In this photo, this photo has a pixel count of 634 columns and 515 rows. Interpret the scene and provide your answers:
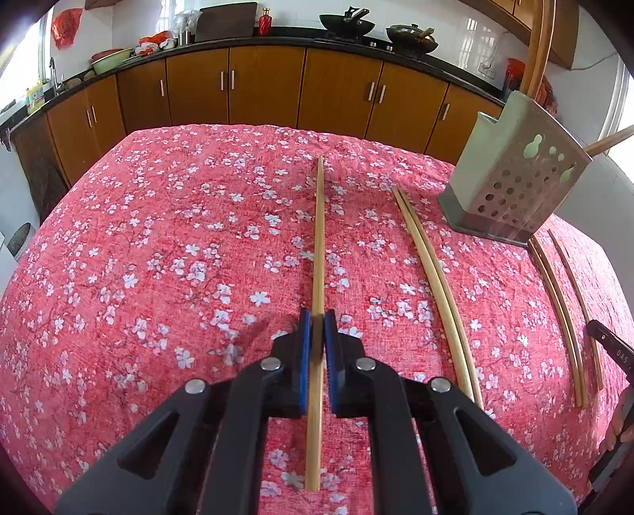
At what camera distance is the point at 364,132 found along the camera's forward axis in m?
1.211

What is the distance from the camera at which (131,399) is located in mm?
84

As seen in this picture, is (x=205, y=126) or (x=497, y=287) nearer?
(x=497, y=287)

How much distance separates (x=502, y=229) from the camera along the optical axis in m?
0.199

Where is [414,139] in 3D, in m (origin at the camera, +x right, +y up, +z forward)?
(0.571, 0.691, 1.210)

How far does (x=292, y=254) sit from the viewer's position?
6.30 inches

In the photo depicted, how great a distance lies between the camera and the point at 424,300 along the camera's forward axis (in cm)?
15.0

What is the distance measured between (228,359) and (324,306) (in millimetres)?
62

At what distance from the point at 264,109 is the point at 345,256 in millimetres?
1261

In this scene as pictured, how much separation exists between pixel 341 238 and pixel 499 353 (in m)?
0.148

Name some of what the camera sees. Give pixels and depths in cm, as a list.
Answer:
- cabinets [265,94]: 103.4 cm
- worktop [138,258]: 13.8 cm

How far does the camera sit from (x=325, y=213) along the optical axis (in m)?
0.191

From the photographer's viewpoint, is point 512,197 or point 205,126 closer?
point 512,197

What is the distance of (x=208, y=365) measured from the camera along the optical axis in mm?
107

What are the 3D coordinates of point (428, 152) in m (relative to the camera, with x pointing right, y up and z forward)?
(0.683, 0.644, 1.268)

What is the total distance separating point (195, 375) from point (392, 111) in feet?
4.546

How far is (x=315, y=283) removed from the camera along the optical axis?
144mm

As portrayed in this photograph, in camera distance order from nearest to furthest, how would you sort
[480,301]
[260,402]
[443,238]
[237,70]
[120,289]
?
[260,402] < [120,289] < [480,301] < [443,238] < [237,70]
